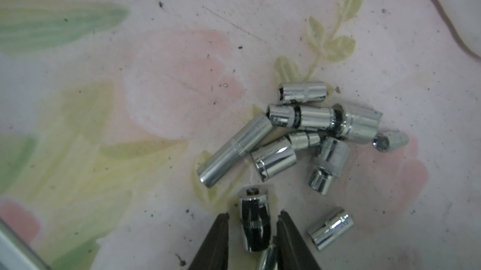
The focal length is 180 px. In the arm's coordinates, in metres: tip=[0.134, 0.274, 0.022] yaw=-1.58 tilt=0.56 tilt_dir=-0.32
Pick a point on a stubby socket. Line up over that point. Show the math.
Stubby socket: pixel (330, 158)
Going straight down, the gripper lands at: (251, 222)
Offset right in the picture ≈ 0.044 m
Offset up in the picture ≈ 0.031 m
Picture right, in the arm's axes = (cos(yaw), sin(yaw)) = (cos(-1.58), sin(-1.58)) = (-0.009, -1.000)
Picture up, in the arm's axes = (-sin(yaw), cos(yaw)) = (1.000, -0.009)
Move = offset right × picture right + offset up × picture up = 0.044 × (-0.009, -1.000) + 0.031 × (1.000, -0.009) = (0.031, -0.044) m
Goal = tip + move = (0.134, 0.274) + (0.031, -0.044) = (0.165, 0.230) m
Length of the move = √(0.031² + (-0.044)²) = 0.054 m
Lined up to begin with (within 0.02 m)? 0.054 ≥ 0.02, so no
